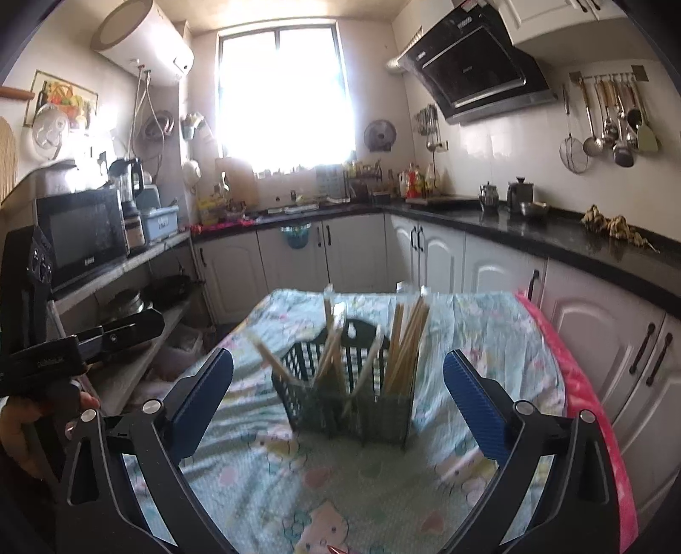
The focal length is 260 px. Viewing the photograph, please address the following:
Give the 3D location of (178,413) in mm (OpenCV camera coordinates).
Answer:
(-50, 42, 63)

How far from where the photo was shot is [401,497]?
21.8 centimetres

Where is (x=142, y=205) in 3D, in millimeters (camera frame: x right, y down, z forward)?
(-1167, -441, 1188)

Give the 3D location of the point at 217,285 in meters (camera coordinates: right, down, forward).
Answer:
(-0.785, 0.039, 1.577)

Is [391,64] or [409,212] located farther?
[391,64]

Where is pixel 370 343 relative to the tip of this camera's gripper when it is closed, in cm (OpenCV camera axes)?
(4.0, 4.5, 20.0)

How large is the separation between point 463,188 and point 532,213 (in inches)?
33.51

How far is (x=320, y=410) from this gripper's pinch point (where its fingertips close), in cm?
22.3

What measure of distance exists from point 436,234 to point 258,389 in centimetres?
98.9

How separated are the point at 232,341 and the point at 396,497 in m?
0.507

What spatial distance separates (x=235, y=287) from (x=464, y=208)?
1.444 meters

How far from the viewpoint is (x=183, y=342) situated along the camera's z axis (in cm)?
114.2

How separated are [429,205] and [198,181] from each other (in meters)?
1.737

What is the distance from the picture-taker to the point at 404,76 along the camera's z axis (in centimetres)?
181.3

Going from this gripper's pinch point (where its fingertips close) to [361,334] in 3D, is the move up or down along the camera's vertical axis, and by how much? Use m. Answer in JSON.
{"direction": "down", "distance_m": 0.034}

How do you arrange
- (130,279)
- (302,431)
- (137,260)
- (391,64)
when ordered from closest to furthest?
(302,431) < (137,260) < (130,279) < (391,64)

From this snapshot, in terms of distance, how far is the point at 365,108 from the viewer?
6.254 ft

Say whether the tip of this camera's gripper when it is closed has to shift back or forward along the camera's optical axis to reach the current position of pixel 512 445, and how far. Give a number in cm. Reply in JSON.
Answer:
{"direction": "back", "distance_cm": 7.7}

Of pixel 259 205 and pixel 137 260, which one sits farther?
pixel 259 205

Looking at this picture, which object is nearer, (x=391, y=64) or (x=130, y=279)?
(x=130, y=279)

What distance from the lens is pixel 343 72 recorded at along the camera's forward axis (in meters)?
1.785

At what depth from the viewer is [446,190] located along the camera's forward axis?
5.843 ft

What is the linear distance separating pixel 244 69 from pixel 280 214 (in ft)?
4.880

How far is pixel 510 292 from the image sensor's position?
27.63 inches

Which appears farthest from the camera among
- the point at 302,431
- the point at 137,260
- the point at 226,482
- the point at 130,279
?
the point at 130,279

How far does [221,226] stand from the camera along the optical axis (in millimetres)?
1488

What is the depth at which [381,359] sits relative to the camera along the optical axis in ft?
1.091
